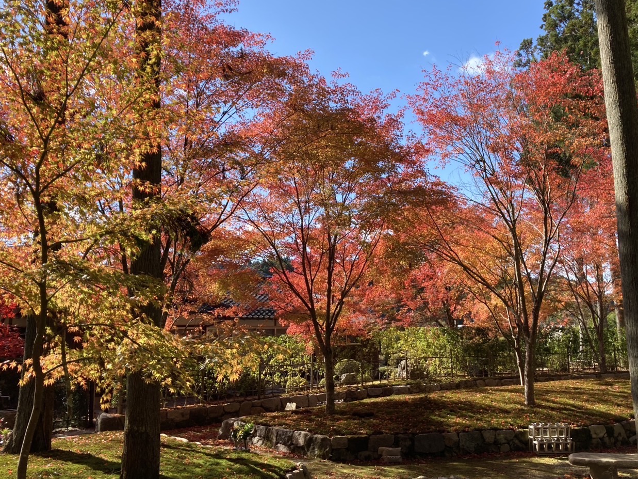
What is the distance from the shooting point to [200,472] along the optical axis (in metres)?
6.21

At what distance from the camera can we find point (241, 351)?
479 cm

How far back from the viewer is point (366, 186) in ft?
36.0

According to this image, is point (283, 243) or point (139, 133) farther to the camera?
point (283, 243)

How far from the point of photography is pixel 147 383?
5.78m

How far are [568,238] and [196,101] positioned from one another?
12177 mm

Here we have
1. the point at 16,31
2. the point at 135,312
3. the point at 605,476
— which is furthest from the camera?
the point at 605,476

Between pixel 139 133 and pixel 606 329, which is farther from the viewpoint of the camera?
pixel 606 329

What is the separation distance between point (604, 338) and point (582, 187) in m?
9.39

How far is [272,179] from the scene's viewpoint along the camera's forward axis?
8.95m

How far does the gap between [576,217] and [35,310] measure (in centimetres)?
1443

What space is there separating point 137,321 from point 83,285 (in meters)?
0.62

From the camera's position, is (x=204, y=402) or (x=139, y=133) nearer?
(x=139, y=133)

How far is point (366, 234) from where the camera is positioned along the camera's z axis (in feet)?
37.7

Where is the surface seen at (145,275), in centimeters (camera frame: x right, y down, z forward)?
(-136, 28, 395)

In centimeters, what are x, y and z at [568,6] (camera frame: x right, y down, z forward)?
(1175, -1095, 2325)

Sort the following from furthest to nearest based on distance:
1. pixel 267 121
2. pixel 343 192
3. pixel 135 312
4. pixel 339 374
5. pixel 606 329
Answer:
pixel 606 329 > pixel 339 374 > pixel 343 192 > pixel 267 121 > pixel 135 312

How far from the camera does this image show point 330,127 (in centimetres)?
936

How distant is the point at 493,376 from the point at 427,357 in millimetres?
2474

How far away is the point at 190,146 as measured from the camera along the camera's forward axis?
770cm

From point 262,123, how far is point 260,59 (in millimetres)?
1125

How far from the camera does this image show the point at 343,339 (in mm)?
17568

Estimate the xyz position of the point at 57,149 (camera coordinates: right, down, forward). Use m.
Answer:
(-1.92, -0.66, 3.71)
